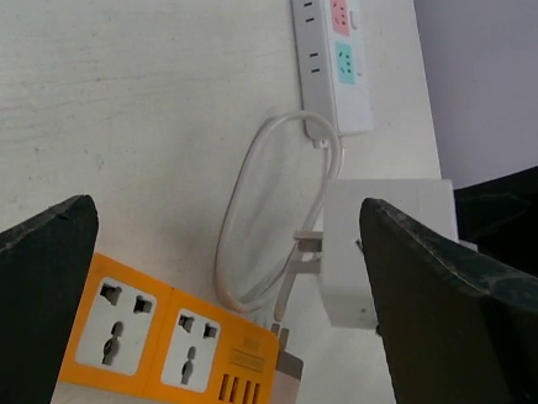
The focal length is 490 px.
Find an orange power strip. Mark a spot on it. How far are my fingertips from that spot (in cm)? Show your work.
Where the fingertips would meet: at (226, 209), depth: about 14.9 cm
Orange power strip: at (147, 340), depth: about 21.2 cm
Forward = object depth - fingertip depth = 21.2 - 14.9 = 6.3 cm
Right of the fingertips: about -3.7 cm
Down from the fingertips: about 6.5 cm
Straight-line distance = sqrt(forward^2 + right^2 + down^2) = sqrt(6.3^2 + (-3.7)^2 + 6.5^2) = 9.8 cm
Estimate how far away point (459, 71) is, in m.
0.739
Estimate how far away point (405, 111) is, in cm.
62.8
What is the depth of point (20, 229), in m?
0.113
